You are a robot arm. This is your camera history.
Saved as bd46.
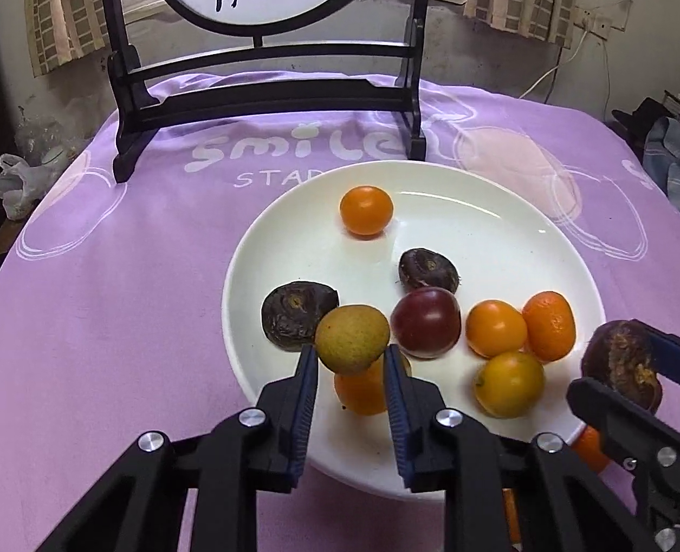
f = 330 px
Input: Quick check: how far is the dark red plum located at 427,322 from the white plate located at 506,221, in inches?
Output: 5.7 in
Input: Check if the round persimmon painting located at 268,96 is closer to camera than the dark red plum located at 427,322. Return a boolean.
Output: false
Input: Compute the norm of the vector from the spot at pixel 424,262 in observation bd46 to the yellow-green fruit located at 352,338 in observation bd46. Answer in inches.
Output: 4.6 in
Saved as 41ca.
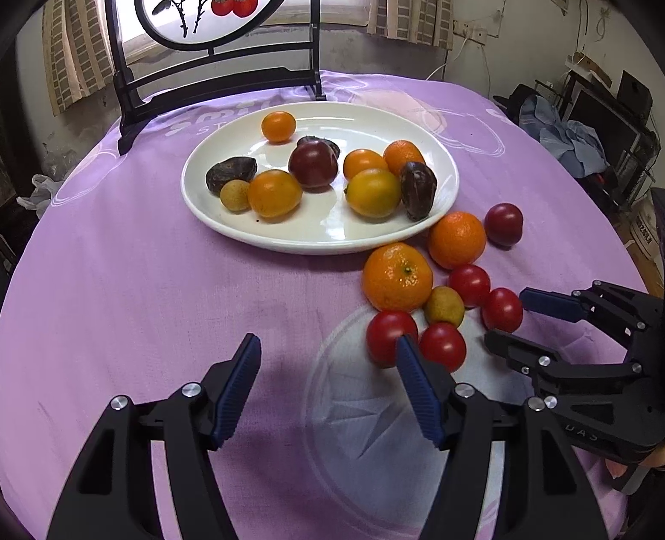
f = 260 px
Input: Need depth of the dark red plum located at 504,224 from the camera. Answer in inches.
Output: 7.4 in
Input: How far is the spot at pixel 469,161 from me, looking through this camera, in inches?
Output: 11.2 in
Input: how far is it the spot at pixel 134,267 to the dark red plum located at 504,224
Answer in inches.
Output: 12.3 in
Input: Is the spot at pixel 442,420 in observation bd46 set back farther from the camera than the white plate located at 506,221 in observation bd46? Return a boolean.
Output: false
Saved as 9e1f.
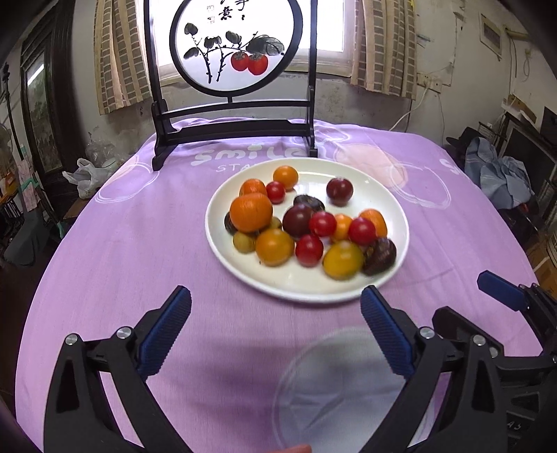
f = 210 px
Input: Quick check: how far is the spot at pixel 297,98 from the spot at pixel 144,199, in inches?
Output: 35.5 in
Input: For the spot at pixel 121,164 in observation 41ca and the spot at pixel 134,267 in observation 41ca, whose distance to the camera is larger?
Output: the spot at pixel 121,164 in observation 41ca
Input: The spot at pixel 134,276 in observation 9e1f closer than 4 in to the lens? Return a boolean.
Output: false
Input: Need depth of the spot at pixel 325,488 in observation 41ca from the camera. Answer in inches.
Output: 4.0 in
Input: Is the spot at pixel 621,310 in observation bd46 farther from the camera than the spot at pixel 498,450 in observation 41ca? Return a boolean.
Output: true
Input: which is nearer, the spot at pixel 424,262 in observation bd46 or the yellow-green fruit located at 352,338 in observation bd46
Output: the yellow-green fruit located at 352,338 in observation bd46
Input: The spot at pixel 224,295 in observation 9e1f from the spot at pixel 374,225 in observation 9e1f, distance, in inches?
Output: 6.7 in
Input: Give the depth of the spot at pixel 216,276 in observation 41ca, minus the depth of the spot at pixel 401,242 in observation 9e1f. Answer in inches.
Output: -1.8 in
